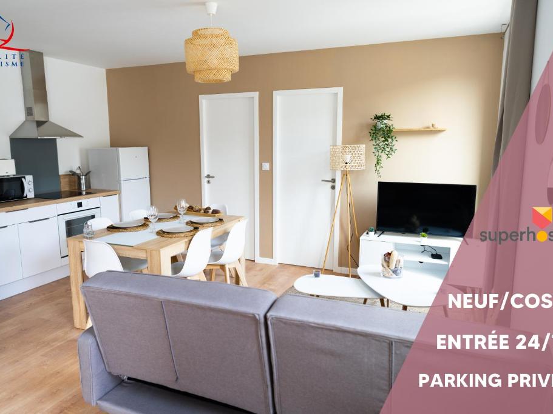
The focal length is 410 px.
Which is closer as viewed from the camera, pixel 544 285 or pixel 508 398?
pixel 508 398

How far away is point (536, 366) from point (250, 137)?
4.23 metres

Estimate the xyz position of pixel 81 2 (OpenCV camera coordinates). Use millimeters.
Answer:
(-1472, -1540, 3021)

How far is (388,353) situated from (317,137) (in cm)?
363

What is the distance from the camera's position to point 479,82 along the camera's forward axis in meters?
4.05

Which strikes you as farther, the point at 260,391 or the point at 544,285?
the point at 544,285

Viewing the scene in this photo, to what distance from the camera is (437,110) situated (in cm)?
422

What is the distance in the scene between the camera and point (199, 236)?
3.17 meters

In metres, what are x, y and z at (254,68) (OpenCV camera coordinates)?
(-0.27, -1.68, 4.89)

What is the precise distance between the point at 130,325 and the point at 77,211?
335 centimetres

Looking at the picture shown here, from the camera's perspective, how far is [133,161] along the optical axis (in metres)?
5.39

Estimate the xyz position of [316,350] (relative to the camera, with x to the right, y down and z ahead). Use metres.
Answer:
(0.14, 0.51, 1.46)

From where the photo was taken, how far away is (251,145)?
16.7 feet

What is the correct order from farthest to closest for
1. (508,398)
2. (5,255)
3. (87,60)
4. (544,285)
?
(87,60) > (5,255) > (544,285) > (508,398)

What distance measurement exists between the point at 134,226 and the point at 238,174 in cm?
197

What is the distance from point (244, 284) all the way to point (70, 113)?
333 cm

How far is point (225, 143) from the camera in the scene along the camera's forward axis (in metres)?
5.22

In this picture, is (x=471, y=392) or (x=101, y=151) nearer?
(x=471, y=392)

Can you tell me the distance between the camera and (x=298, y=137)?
15.8 feet

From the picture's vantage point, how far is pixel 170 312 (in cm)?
169

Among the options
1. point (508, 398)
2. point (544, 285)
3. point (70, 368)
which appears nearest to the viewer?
point (508, 398)

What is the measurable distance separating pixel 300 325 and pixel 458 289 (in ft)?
9.28

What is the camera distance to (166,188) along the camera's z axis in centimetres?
564
